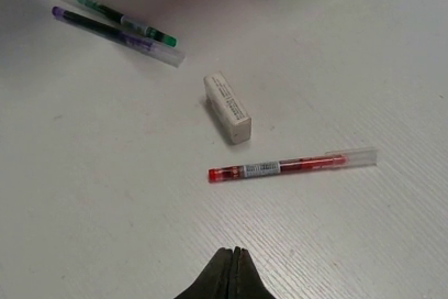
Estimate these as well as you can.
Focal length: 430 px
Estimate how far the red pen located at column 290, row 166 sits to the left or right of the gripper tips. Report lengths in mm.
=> Approximately 37 mm to the right.
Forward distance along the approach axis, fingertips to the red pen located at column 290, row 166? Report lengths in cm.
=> About 17.0 cm along the axis.
